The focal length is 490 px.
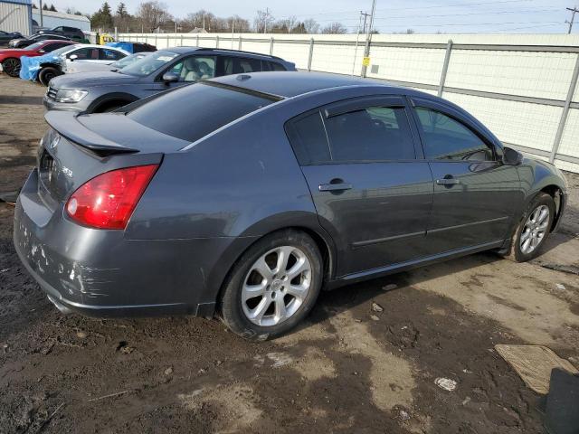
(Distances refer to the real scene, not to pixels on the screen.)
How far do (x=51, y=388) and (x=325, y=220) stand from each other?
1816 millimetres

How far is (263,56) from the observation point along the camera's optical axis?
9.21m

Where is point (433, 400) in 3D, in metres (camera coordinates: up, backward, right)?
(-1.05, -2.77, 0.82)

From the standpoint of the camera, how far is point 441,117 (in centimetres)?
401

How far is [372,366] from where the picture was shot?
3.03 m

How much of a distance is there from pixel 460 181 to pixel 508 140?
30.1 ft

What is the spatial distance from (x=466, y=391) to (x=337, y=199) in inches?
55.0

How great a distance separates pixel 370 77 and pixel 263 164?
1488 centimetres

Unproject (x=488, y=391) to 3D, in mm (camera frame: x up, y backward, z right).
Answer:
(-1047, -2916, 1199)

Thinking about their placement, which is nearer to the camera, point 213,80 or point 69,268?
point 69,268

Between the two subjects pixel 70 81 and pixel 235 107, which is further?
pixel 70 81

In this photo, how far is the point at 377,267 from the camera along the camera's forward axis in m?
3.66

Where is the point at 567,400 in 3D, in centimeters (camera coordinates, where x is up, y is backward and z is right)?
(-106, -280, 161)

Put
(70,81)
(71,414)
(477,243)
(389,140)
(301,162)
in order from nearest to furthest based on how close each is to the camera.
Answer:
(71,414) → (301,162) → (389,140) → (477,243) → (70,81)

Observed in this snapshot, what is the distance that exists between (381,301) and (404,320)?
0.98ft

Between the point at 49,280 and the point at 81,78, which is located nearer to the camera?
the point at 49,280

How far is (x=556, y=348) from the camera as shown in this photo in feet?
11.5

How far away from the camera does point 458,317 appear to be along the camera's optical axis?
12.4 feet

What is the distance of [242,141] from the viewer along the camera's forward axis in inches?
112

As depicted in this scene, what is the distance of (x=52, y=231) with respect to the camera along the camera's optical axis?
2600 mm

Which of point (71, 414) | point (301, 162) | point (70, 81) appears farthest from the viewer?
point (70, 81)

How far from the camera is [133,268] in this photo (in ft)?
8.27

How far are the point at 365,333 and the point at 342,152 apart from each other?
1.27m
